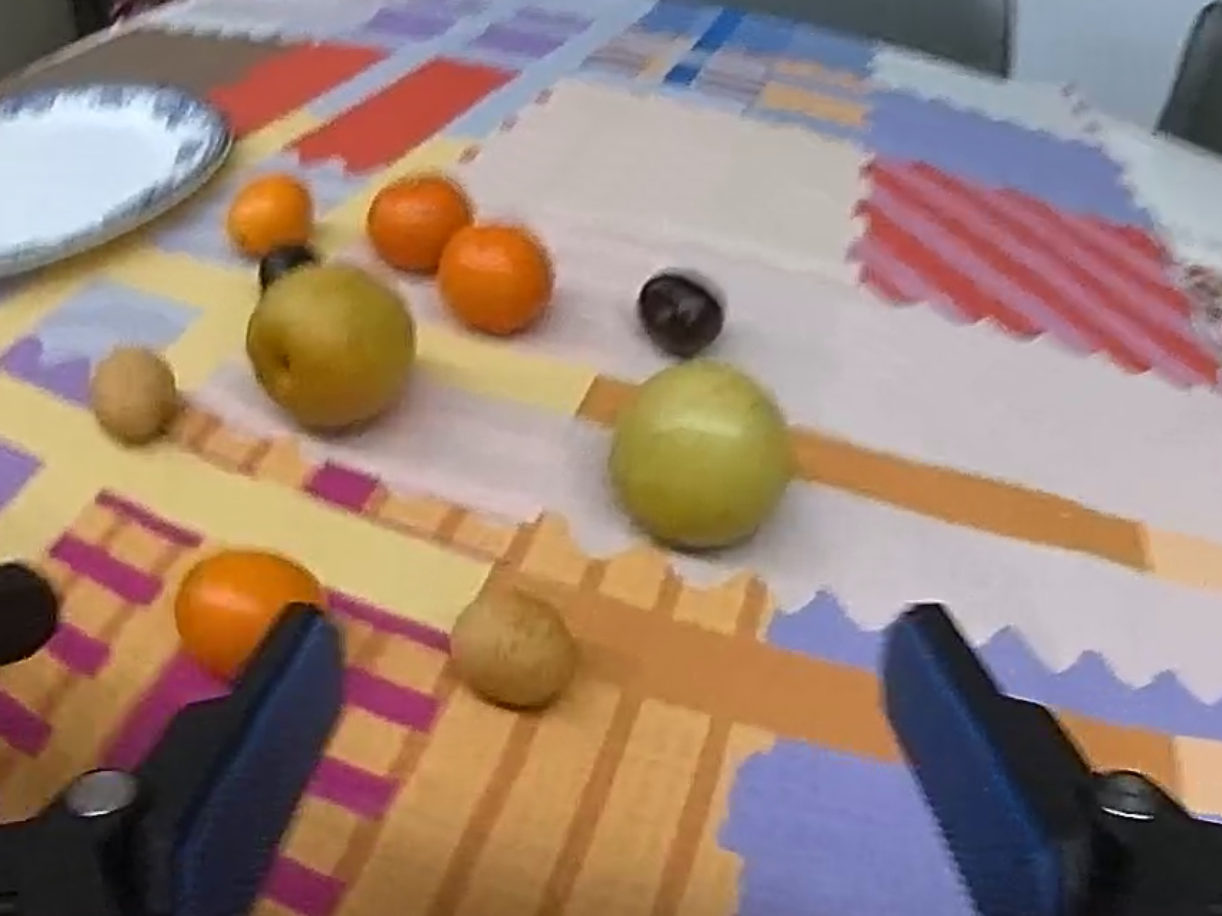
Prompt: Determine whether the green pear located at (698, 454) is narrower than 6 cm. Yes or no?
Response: yes

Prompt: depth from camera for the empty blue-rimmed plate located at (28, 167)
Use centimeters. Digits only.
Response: 36.7

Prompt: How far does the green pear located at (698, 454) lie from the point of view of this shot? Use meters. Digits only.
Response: 0.218

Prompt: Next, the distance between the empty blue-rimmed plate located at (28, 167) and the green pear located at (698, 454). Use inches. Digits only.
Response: 14.6

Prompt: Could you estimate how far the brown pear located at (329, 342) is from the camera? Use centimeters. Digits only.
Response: 23.0

